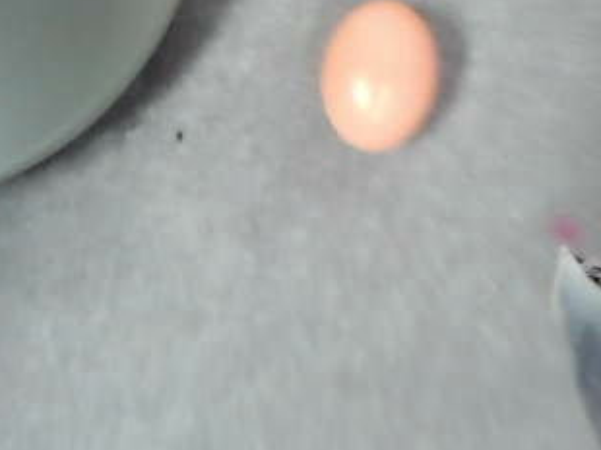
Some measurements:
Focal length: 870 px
1. Ignore everything else; how wide is the egg (cm)?
Around 4.5 cm, I'd say.
2. Say the depth of the egg. In cm, please.
It's about 31.8 cm away.
